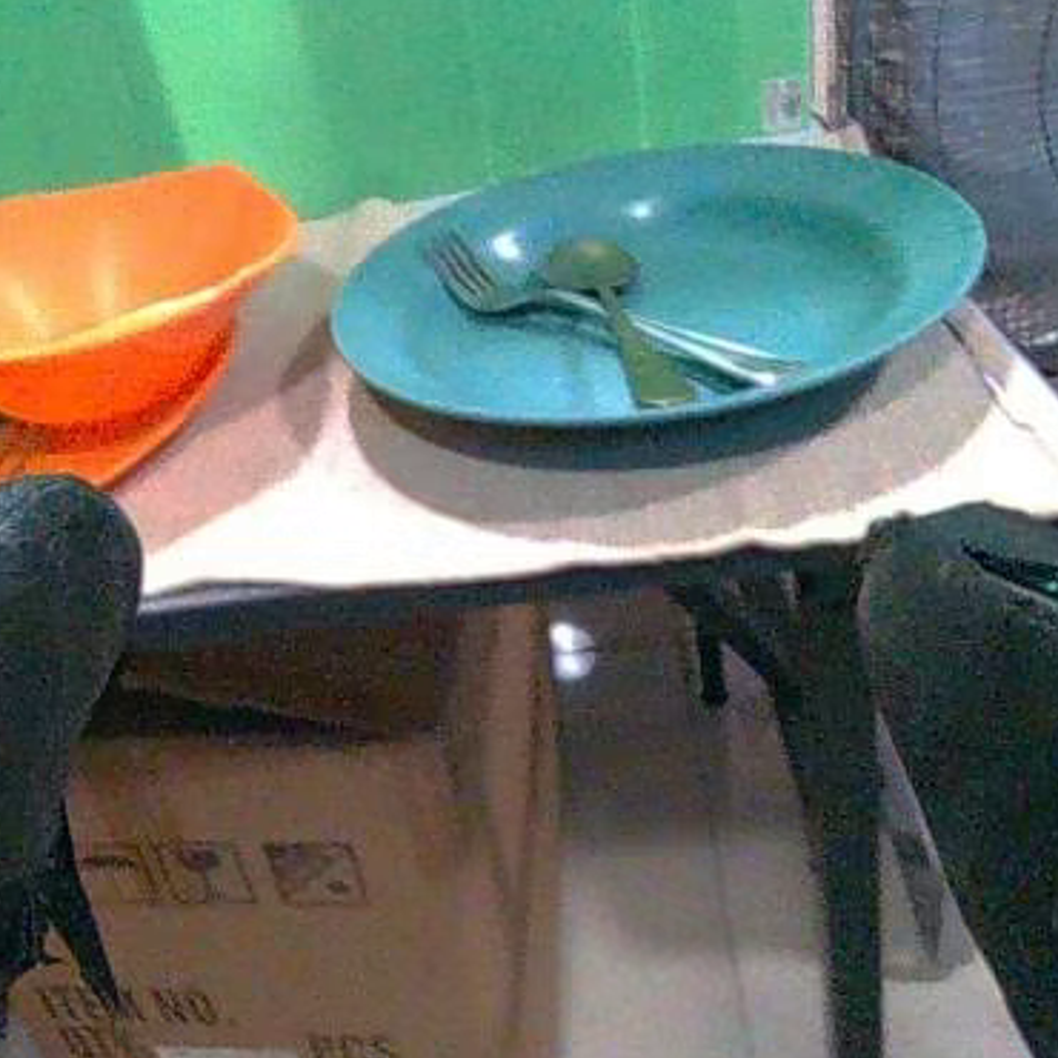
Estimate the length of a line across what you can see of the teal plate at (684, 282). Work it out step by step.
True size ≈ 21.6 cm
Edges: (332, 330), (984, 243)
Size in pixels = √((984 - 332)² + (330 - 243)²) = 658 px
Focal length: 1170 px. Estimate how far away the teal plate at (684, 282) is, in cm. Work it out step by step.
Depth = focal length · true size / size in pixels = 1170 · 21.6 / 658 = 38.4 cm
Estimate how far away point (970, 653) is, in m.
0.083
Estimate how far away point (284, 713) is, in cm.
55.0
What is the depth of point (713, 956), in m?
0.868
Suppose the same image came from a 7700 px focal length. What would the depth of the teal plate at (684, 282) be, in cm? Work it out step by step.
Depth = focal length · true size / size in pixels = 7700 · 21.6 / 658 = 252.8 cm
